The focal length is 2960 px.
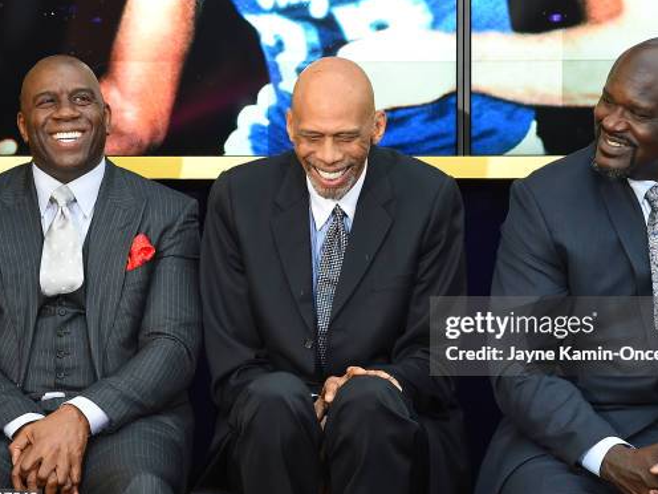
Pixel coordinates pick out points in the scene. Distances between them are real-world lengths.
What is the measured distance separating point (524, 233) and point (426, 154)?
2.06 meters

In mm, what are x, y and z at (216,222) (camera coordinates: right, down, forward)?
(-317, -69, 8363)

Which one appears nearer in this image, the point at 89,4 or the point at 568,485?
the point at 568,485

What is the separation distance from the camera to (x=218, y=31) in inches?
387

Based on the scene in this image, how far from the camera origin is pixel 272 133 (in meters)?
9.88

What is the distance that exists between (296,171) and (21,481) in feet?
4.58

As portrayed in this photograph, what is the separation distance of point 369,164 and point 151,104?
1619 mm

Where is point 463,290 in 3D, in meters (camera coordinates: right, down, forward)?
(0.38, 0.12, 8.32)

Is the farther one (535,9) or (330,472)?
(535,9)

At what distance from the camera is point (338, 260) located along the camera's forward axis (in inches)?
323

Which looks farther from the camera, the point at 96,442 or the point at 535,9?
the point at 535,9

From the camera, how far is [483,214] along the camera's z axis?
978 centimetres

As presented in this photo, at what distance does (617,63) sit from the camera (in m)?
7.84

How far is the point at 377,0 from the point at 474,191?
707 mm

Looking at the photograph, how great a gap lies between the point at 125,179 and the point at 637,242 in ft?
5.49

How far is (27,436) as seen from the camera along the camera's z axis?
7.62 meters

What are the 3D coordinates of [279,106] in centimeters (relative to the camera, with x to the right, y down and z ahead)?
(-17, -47, 987)

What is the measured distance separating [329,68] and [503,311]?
885 millimetres

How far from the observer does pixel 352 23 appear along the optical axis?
32.1 feet

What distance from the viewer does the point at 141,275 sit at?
829 cm

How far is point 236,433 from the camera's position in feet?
25.7
